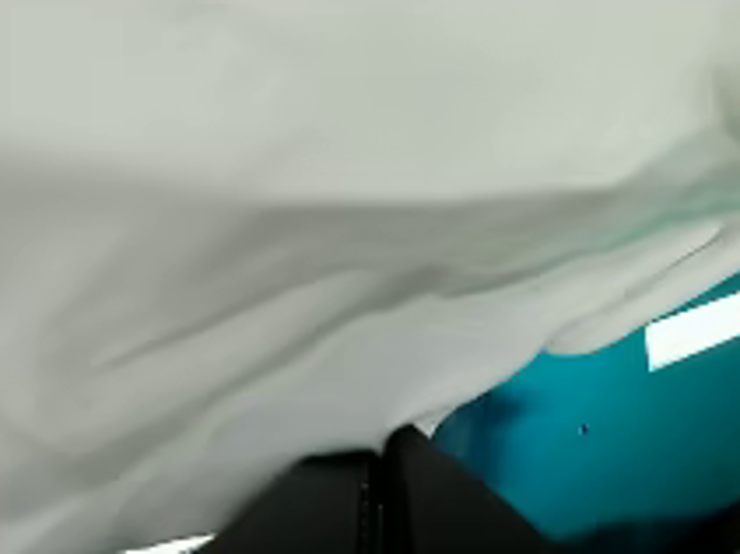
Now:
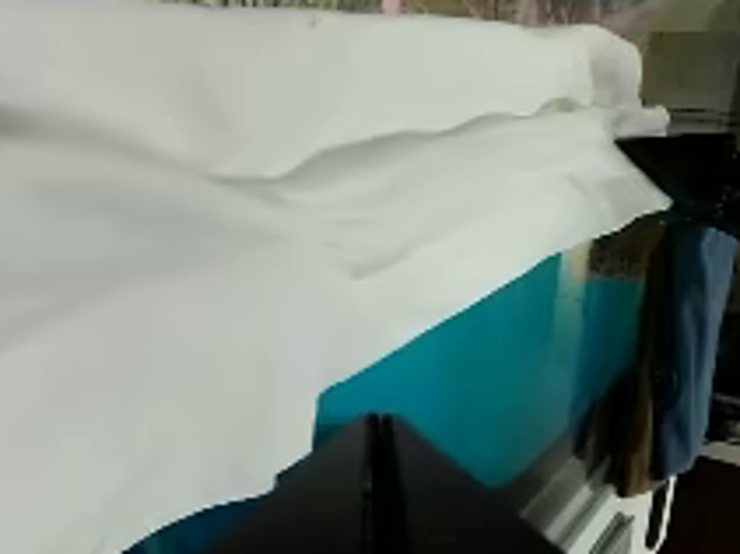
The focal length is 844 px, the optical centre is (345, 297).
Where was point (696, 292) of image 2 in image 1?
out of view
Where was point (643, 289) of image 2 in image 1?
out of view
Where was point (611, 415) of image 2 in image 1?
out of view
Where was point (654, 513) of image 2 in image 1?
out of view
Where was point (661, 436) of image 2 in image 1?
out of view
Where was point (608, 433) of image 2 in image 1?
out of view
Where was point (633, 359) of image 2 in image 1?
out of view
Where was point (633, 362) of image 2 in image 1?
out of view
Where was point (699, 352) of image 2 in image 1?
out of view
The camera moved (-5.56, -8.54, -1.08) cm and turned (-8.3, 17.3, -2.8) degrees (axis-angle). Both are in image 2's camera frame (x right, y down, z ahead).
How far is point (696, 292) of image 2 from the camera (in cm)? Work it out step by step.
Same point in image 1: out of view, so can't triangulate
Depth ≈ 82.9 cm
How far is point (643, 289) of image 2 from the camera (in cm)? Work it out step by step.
Same point in image 1: out of view, so can't triangulate
Depth ≈ 89.3 cm
